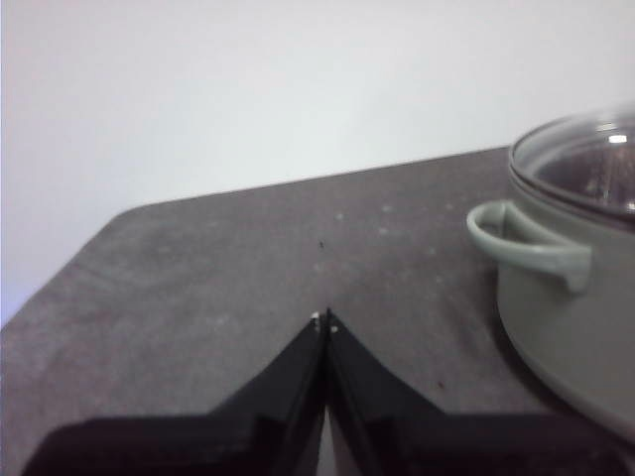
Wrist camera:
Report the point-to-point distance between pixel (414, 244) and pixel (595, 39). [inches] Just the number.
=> 20.7
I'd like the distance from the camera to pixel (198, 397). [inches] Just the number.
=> 13.3
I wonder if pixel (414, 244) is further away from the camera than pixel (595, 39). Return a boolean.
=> False
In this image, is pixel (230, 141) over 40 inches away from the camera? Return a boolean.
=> False
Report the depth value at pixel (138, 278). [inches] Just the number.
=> 21.1
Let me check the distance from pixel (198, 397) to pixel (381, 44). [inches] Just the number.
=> 23.4
